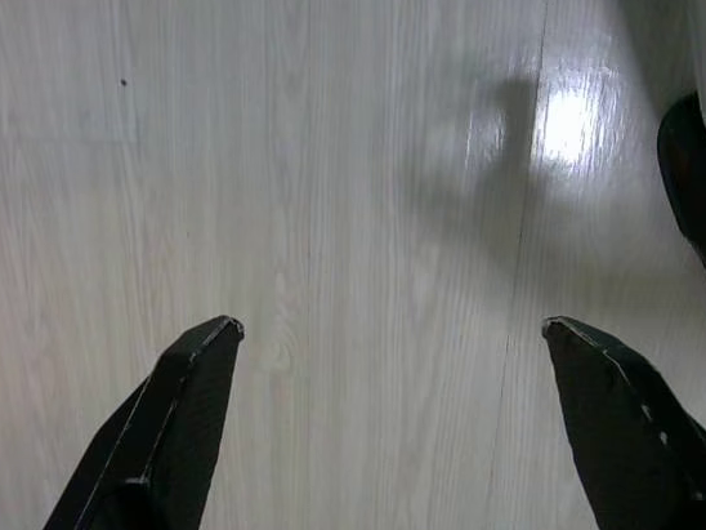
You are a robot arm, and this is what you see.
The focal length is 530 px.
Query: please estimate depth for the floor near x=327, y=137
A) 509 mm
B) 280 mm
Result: A
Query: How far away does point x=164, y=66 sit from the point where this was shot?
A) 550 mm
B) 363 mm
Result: A
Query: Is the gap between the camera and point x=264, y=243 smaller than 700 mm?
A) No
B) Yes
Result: B
